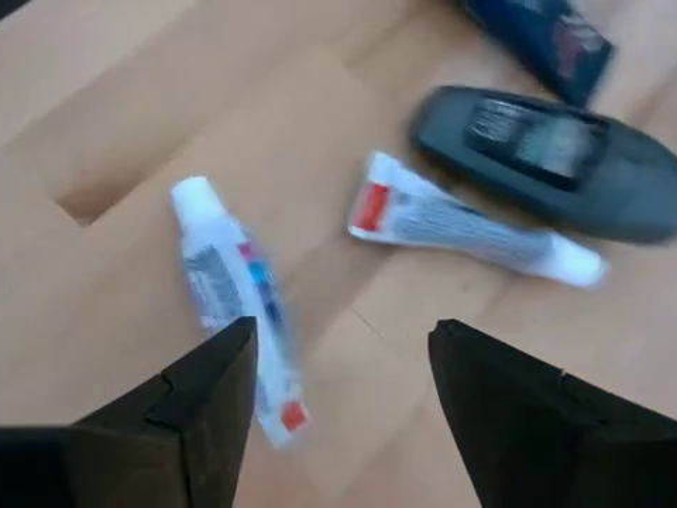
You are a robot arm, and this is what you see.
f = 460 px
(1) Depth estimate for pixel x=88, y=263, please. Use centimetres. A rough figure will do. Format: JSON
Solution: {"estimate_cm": 16}
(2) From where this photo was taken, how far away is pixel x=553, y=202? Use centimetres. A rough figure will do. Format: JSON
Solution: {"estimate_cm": 18}
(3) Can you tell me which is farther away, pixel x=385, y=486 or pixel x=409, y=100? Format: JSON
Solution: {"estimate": "pixel x=409, y=100"}
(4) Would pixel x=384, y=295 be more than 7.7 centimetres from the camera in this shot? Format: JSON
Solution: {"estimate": true}
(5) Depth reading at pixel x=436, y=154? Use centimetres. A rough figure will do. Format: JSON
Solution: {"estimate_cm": 19}
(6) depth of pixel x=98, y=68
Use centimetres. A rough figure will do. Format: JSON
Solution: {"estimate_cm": 18}
